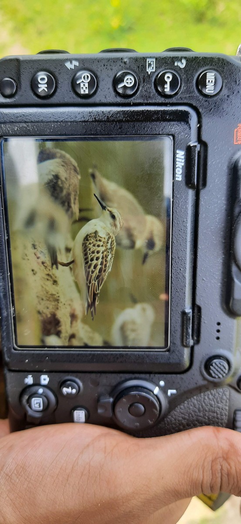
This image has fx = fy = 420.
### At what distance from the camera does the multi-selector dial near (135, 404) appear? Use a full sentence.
The multi-selector dial near (135, 404) appears at a camera distance of 130 millimetres.

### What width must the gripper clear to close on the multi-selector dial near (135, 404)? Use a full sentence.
Edge to edge, the multi-selector dial near (135, 404) spans 21 millimetres.

